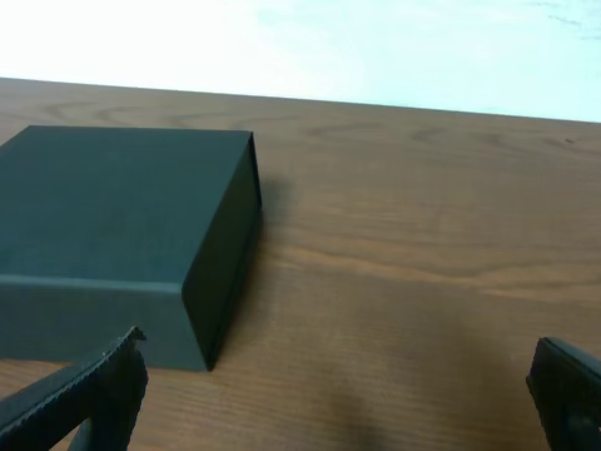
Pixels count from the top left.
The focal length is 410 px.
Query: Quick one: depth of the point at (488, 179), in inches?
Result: 16.6 in
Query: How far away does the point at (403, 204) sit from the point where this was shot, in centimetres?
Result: 39.5 cm
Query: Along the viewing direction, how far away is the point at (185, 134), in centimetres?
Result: 34.7 cm
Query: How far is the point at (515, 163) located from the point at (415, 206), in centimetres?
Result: 15.1 cm
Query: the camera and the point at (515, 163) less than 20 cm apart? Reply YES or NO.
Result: NO
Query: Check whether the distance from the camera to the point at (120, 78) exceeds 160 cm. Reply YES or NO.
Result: NO
